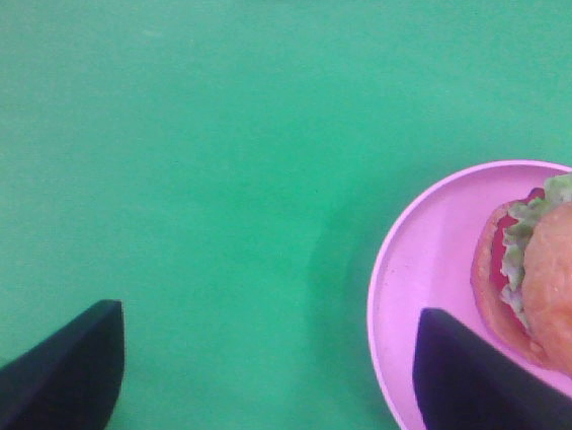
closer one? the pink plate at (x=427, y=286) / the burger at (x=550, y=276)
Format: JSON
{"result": "burger"}
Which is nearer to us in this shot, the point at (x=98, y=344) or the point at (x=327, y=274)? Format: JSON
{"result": "point at (x=98, y=344)"}
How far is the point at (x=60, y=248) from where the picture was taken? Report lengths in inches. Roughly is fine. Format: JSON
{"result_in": 13}
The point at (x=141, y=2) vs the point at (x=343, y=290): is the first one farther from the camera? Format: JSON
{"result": true}
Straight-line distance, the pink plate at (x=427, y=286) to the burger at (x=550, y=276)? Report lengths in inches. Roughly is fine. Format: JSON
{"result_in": 3}
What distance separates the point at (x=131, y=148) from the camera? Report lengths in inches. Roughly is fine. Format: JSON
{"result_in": 14}
